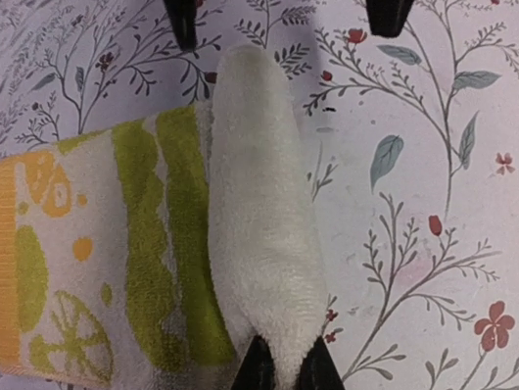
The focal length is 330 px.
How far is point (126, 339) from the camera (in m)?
0.11
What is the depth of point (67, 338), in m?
0.11
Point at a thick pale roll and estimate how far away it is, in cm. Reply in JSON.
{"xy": [265, 233], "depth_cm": 9.0}
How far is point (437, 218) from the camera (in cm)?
12.3
